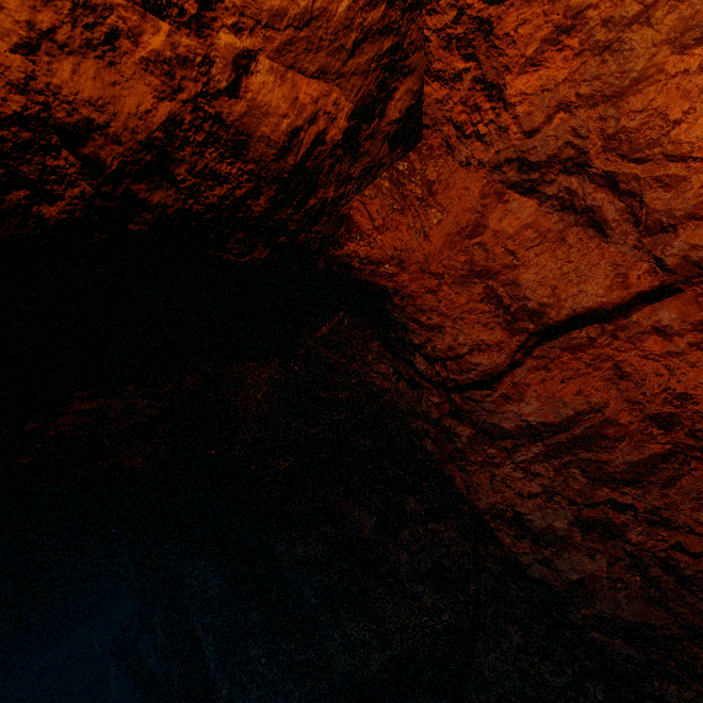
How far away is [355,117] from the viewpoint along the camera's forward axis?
1.62 metres

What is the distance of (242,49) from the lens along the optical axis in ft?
4.15

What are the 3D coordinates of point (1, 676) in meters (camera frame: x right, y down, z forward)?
(-4.63, 4.29, 5.20)

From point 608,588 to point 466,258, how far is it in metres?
1.67

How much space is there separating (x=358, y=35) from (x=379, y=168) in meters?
0.59

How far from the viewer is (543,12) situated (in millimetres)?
1418

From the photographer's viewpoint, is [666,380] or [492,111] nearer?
[666,380]

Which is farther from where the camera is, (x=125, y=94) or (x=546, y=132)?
(x=546, y=132)

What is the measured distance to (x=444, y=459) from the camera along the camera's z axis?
2330mm

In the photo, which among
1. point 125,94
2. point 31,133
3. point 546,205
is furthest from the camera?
point 546,205

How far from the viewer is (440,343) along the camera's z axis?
206cm

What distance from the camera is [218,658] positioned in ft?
15.6

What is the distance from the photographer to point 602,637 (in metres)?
2.00

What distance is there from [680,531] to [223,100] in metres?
2.41

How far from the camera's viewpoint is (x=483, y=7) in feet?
4.70

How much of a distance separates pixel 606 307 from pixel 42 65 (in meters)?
2.06

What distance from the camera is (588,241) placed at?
1693mm

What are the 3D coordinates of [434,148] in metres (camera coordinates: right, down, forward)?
(0.41, -1.02, 1.95)

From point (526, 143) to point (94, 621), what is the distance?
819 centimetres

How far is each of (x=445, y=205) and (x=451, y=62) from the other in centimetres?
59

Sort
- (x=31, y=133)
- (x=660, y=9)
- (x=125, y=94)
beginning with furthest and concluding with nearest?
(x=660, y=9) > (x=125, y=94) > (x=31, y=133)

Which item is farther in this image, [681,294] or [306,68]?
[681,294]

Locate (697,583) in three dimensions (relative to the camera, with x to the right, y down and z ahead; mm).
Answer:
(1382, 922, 1661)
